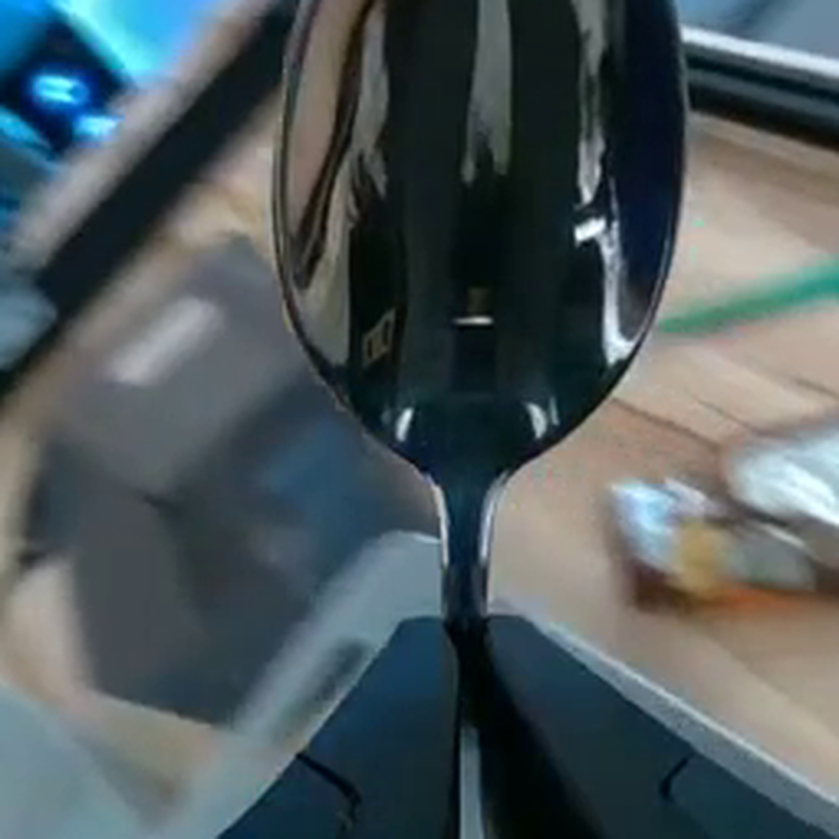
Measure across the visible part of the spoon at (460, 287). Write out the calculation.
Actual size ≈ 3.6 cm
Edge pixels: (284, 287), (659, 287)
Apparent size = 659 - 284 = 375 px
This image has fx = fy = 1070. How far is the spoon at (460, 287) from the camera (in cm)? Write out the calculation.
Depth = focal length · actual size / apparent size = 1070 · 3.6 / 375 = 10.3 cm
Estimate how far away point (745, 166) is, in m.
0.446
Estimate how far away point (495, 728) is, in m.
0.089
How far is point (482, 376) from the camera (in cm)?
10.2
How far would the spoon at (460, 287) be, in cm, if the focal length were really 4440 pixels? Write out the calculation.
Depth = focal length · actual size / apparent size = 4440 · 3.6 / 375 = 42.6 cm
